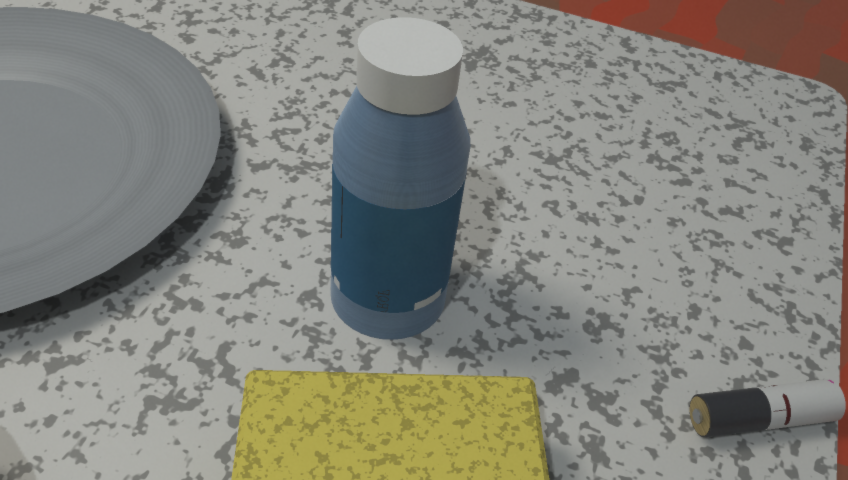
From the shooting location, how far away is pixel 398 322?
0.964 ft

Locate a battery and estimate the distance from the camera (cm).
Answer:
(766, 407), 27.8 cm

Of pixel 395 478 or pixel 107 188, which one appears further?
pixel 107 188

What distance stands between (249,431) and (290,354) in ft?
0.194

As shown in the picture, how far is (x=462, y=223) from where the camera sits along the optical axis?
1.134 ft

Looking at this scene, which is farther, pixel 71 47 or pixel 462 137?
pixel 71 47

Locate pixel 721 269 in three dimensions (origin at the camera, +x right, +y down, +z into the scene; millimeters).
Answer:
(120, 12, 340)

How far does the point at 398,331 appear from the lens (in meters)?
0.298

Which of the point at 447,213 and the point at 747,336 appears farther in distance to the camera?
the point at 747,336

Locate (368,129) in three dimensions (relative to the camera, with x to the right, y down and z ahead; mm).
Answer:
(-16, -32, 244)

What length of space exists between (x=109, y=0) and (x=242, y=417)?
29.0cm

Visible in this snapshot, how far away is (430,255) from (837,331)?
16.6 centimetres

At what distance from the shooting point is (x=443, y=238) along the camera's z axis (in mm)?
273

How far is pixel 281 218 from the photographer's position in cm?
33.8

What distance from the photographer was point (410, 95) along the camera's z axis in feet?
0.765

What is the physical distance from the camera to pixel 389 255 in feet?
0.883

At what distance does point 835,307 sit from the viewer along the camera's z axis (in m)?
0.331

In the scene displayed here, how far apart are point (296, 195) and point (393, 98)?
0.408 ft
